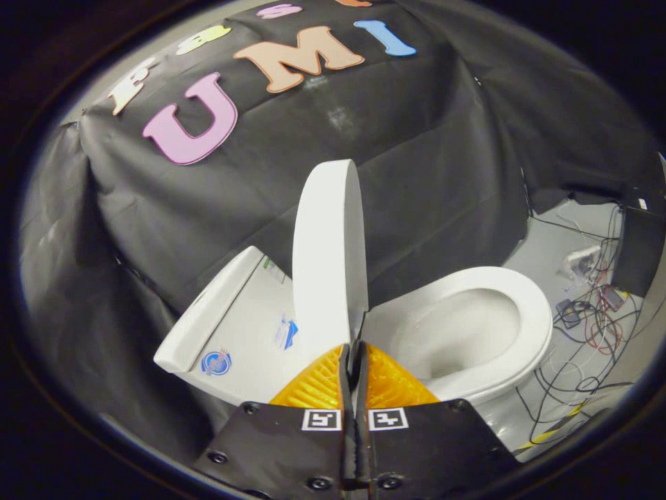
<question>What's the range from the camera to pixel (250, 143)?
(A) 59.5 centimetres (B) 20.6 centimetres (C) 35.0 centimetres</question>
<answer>A</answer>
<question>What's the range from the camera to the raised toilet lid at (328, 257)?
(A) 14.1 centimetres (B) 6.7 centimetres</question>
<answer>A</answer>
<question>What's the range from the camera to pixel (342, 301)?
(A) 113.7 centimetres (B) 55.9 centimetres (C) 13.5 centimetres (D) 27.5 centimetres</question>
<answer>C</answer>
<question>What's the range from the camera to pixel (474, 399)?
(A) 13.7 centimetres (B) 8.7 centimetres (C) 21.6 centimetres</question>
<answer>C</answer>
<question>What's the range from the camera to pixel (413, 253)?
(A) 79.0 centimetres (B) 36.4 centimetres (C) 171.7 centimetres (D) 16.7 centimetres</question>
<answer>A</answer>
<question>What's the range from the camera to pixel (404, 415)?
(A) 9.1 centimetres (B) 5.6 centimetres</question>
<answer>B</answer>
